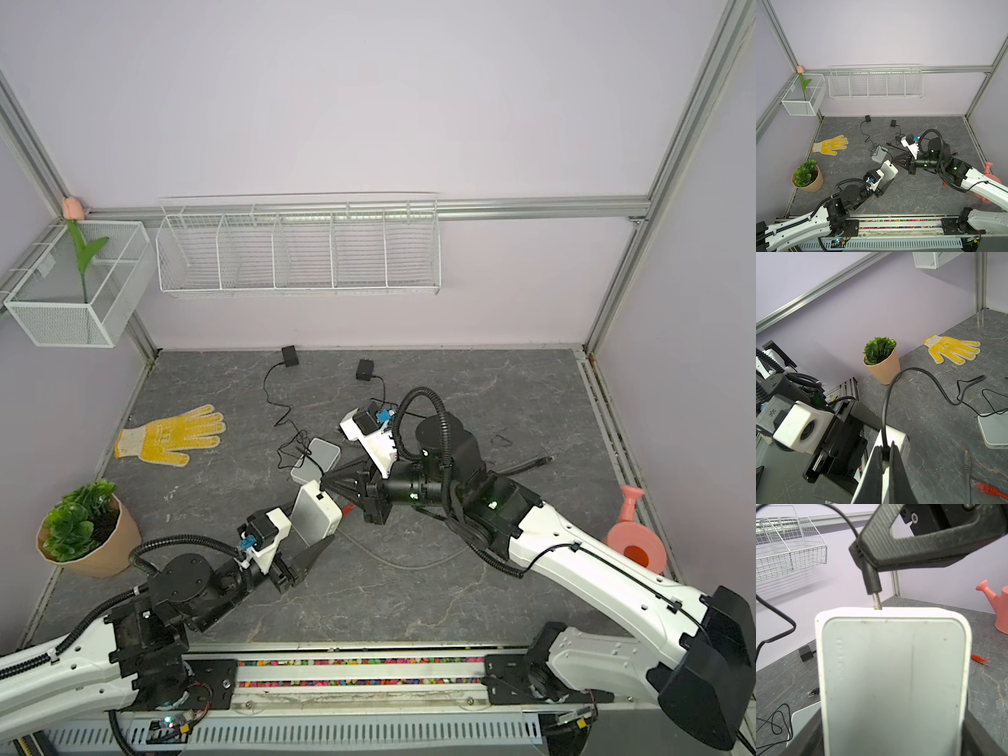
Prompt: what is distance of the black plug located at x=872, y=583 to the camera
Report lengths in mm. No need to be exact. Tell me briefly.
Response: Roughly 81 millimeters.

Prompt: Which is further into the scene, point x=799, y=715 or point x=883, y=517? Tell me briefly.
Response: That would be point x=799, y=715.

Prompt: Estimate the distance that separates the white switch located at x=892, y=678 and the black plug located at x=872, y=583. Report lengths in mm. No need to be exact. Tell me briefly.
Response: Estimated: 46 millimeters.

Prompt: I want to know how far the white switch located at x=892, y=678 is from the camera. Report lengths in mm. No need to be exact. Tell me briefly.
Response: About 68 millimeters.

Prompt: Please tell me the depth of point x=969, y=601 as seen from the camera. Report lengths in mm. No need to be exact. Tell me briefly.
Response: Depth: 670 millimeters.

Prompt: Distance of point x=887, y=630 from the lens, in mm? No need to be exact. Tell me briefly.
Response: 66 millimeters or so.

Prompt: How far is it from point x=799, y=715 over to point x=893, y=544, in mm? No need to be exact. Tell me briefly.
Response: Straight line: 385 millimeters.

